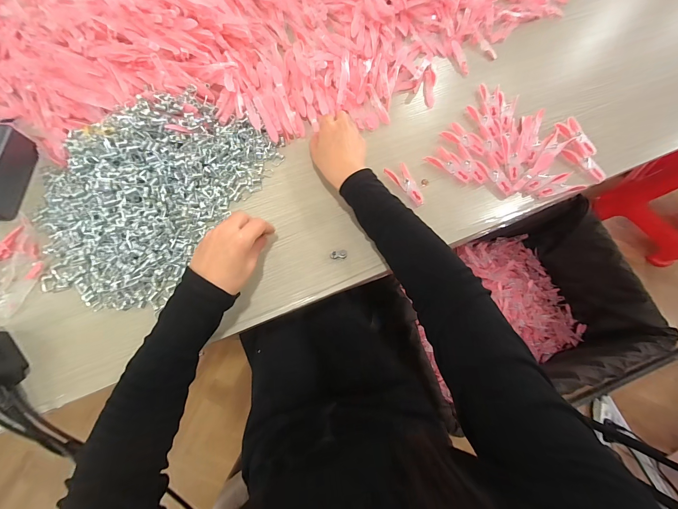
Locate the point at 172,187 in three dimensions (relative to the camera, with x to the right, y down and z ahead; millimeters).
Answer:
(-238, -96, 409)

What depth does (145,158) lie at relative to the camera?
40.5 centimetres

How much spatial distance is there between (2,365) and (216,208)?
29.4 cm

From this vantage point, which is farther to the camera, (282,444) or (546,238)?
(546,238)

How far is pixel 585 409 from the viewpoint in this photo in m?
0.999

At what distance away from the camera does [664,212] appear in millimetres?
1302

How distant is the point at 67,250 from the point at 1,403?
0.611 feet

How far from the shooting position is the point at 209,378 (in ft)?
3.321

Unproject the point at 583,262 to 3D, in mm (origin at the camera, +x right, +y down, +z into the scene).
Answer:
(766, 26, 897)

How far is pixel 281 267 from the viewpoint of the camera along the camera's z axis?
16.12 inches

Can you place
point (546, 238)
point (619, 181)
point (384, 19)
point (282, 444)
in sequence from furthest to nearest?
point (619, 181), point (546, 238), point (384, 19), point (282, 444)

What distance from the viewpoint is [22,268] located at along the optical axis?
0.386m

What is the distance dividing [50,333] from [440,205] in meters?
0.561

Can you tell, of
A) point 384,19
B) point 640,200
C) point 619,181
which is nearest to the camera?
point 384,19

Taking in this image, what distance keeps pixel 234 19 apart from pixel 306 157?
27.0cm

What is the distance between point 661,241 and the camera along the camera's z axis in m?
1.168

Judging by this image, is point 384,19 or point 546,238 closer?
point 384,19

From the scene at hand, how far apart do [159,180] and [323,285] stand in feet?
0.901

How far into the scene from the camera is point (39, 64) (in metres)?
0.439

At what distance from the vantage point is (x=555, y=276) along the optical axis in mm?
1001

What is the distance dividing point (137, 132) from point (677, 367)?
72.25 inches

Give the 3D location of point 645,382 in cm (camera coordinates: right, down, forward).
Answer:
(121.3, 50.8, 113.4)

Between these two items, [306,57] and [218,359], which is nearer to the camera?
[306,57]
